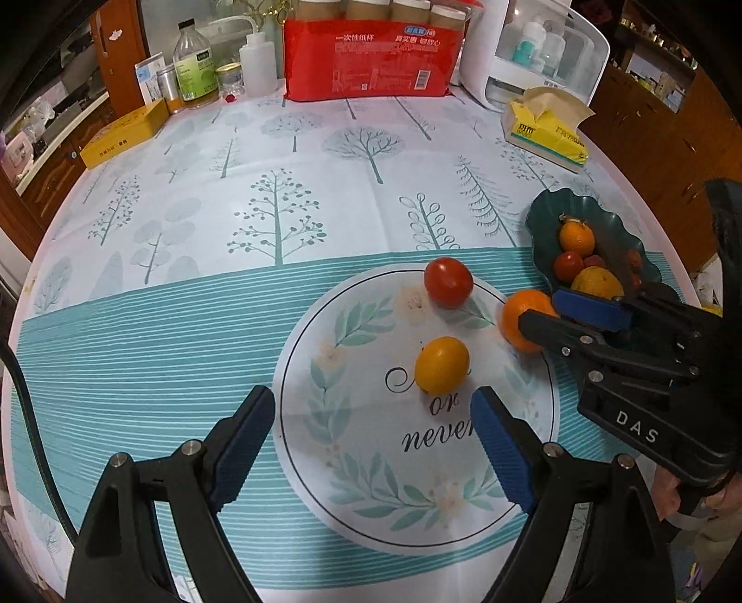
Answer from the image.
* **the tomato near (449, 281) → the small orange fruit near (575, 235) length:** 0.15 metres.
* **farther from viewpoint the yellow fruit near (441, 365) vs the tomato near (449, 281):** The tomato.
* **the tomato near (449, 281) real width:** 0.03 metres.
